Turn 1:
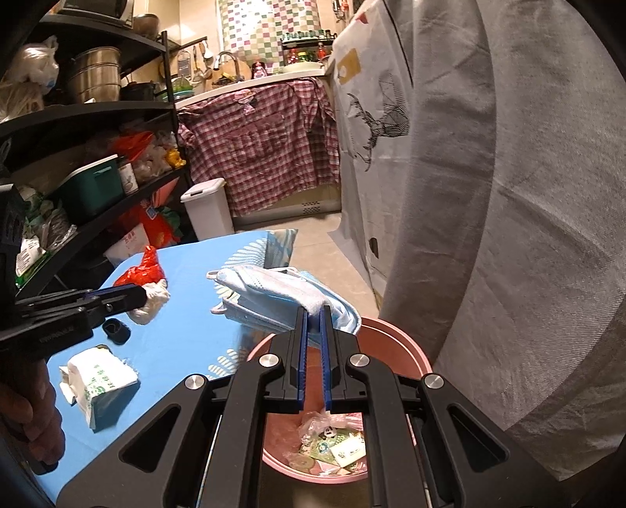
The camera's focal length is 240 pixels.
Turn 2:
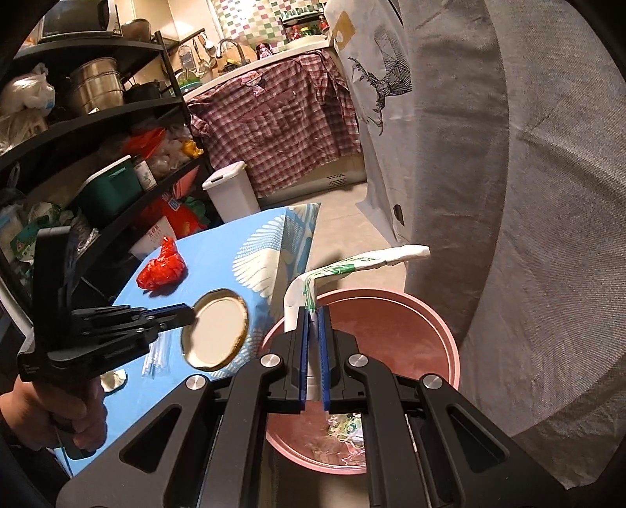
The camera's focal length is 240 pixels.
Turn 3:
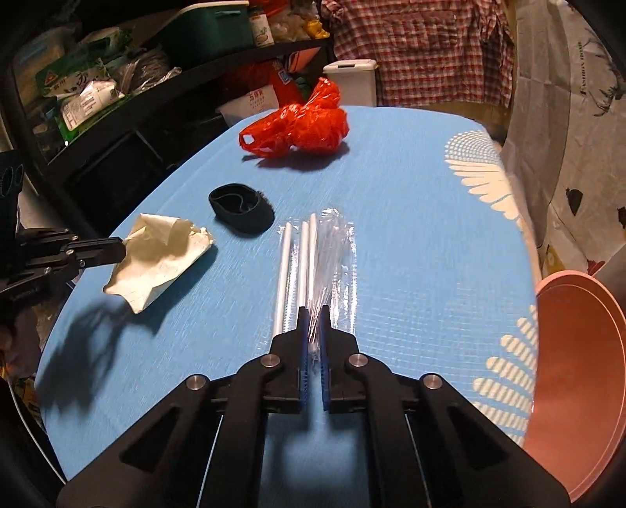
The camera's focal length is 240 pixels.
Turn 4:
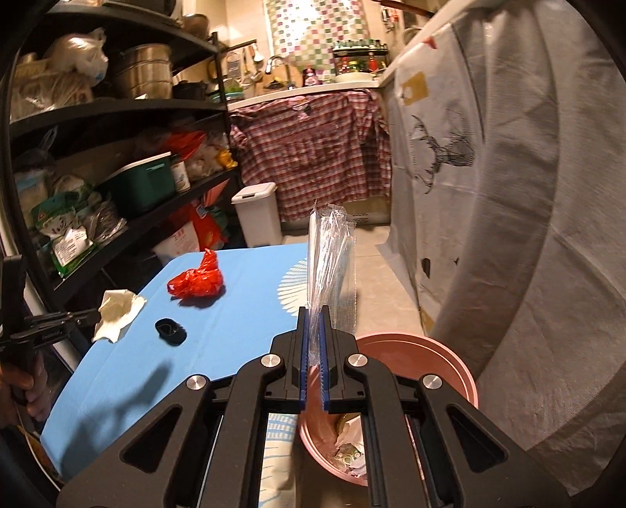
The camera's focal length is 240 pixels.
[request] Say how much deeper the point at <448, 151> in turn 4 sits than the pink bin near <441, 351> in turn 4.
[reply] About 0.057 meters further away.
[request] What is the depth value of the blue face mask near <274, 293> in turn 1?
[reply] 0.134 meters or so.
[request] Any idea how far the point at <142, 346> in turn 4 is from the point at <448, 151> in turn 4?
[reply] roughly 0.681 meters
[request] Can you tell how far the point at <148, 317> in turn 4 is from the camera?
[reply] Its depth is about 0.417 meters.
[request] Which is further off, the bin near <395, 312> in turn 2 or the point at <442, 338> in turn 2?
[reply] It would be the bin near <395, 312> in turn 2.
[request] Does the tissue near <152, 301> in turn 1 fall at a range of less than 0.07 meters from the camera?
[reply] no
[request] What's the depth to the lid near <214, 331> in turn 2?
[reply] It's roughly 0.190 meters from the lens.
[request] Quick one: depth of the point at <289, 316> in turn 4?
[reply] The point at <289, 316> in turn 4 sits about 0.386 meters away.
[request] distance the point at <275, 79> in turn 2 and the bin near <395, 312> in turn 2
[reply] About 1.151 meters apart.
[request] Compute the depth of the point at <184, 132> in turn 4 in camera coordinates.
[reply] Roughly 0.830 meters.
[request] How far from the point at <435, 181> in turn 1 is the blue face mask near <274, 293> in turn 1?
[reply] roughly 0.228 meters
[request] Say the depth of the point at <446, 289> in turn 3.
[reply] Maybe 0.134 meters.
